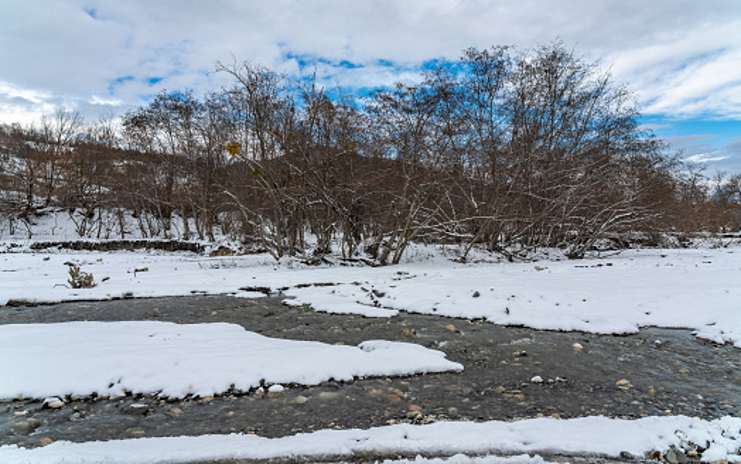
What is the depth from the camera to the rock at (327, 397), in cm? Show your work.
Edge pixels: (316, 396), (340, 396)
True size across the view ≈ 25.2 cm
Size in pixels = 340 - 316 = 24 px
Focal length ≈ 370 px
Distance = focal length · true size / size in pixels = 370 · 25.2 / 24 = 388.5 cm
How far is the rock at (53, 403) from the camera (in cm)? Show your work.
Edge pixels: (41, 403), (65, 403)
True size across the view ≈ 22.4 cm
Size in pixels = 65 - 41 = 24 px
Distance = focal length · true size / size in pixels = 370 · 22.4 / 24 = 345.3 cm
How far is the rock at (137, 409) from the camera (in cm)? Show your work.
Edge pixels: (121, 409), (150, 409)
True size across the view ≈ 28.3 cm
Size in pixels = 150 - 121 = 29 px
Distance = focal length · true size / size in pixels = 370 · 28.3 / 29 = 361.1 cm
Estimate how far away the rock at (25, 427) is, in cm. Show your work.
Edge pixels: (12, 430), (42, 423)
True size across the view ≈ 26.9 cm
Size in pixels = √((42 - 12)² + (430 - 423)²) = 31 px
Distance = focal length · true size / size in pixels = 370 · 26.9 / 31 = 321.1 cm
